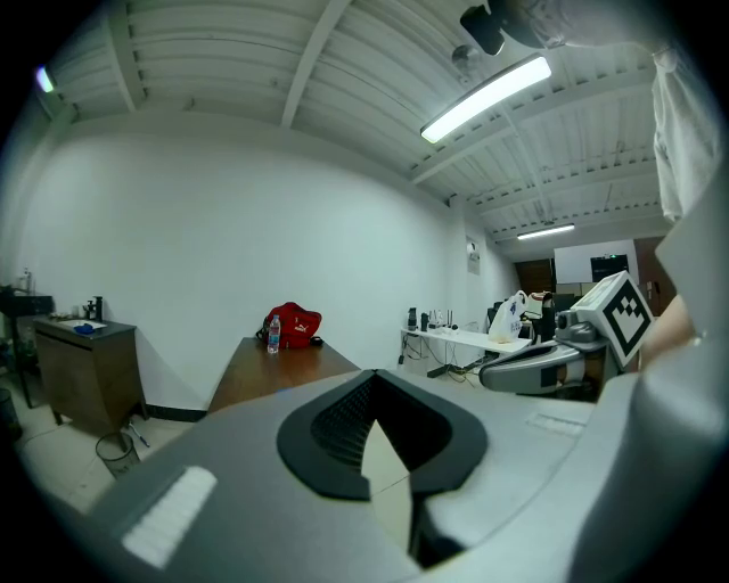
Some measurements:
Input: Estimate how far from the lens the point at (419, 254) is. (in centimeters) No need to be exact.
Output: It's roughly 214 centimeters from the lens.
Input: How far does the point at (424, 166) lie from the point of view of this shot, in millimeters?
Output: About 1932 millimeters from the camera.
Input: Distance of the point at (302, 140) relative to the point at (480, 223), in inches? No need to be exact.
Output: About 127 inches apart.
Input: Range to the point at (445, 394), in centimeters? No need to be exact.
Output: The point at (445, 394) sits about 7 centimeters away.
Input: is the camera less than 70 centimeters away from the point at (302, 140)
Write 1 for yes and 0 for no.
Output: 0
